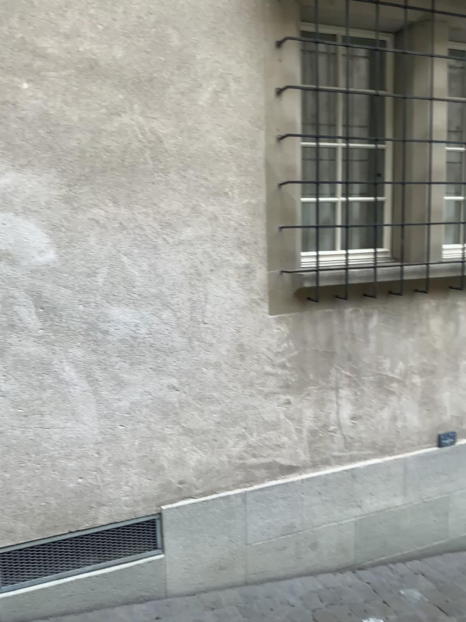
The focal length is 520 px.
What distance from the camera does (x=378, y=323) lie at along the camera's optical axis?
2.54 m

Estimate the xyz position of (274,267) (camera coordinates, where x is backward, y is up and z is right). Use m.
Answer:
(-2.31, 0.17, 0.19)

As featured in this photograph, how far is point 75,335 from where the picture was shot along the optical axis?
2027mm

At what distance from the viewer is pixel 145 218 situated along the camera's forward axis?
2068 millimetres

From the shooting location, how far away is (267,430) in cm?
240

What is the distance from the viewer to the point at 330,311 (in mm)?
2453

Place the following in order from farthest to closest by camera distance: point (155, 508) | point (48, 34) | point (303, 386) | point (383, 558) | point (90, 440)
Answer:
point (383, 558) > point (303, 386) > point (155, 508) > point (90, 440) > point (48, 34)

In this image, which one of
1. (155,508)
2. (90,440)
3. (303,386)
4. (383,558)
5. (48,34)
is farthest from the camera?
(383,558)

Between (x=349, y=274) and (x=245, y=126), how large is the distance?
2.66ft

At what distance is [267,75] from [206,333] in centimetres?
112

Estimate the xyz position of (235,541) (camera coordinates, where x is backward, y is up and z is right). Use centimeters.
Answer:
(-239, -110, 2)

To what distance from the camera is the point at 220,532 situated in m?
2.37

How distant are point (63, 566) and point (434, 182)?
95.3 inches

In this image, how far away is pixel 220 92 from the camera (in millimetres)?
2131

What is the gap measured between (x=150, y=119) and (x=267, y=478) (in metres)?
1.68

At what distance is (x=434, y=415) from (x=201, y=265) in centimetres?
146

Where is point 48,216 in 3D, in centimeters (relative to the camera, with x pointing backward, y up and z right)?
(-193, 33, -69)

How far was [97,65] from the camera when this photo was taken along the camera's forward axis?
6.35ft

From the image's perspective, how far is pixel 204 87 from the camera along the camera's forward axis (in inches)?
82.6

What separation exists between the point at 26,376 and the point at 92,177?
804 mm

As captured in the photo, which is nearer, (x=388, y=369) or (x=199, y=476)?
(x=199, y=476)

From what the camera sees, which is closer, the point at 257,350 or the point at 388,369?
the point at 257,350

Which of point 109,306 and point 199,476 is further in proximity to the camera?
point 199,476
